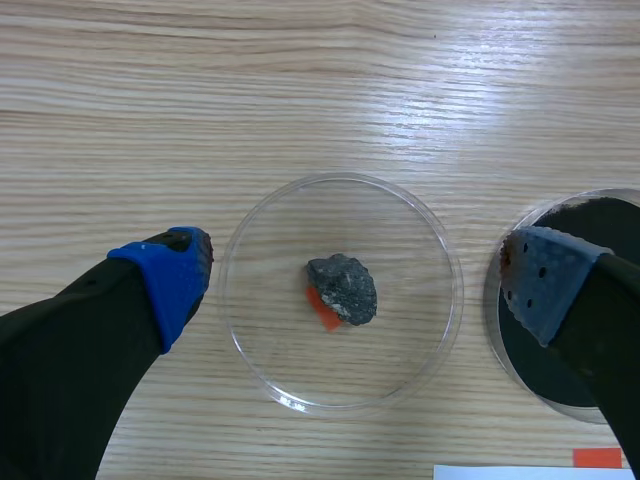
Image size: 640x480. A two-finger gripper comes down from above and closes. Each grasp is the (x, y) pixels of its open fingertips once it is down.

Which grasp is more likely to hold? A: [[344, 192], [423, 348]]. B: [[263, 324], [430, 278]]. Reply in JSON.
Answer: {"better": "B", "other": "slips"}

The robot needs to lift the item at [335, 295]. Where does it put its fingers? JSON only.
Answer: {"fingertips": [[291, 308], [395, 266]]}

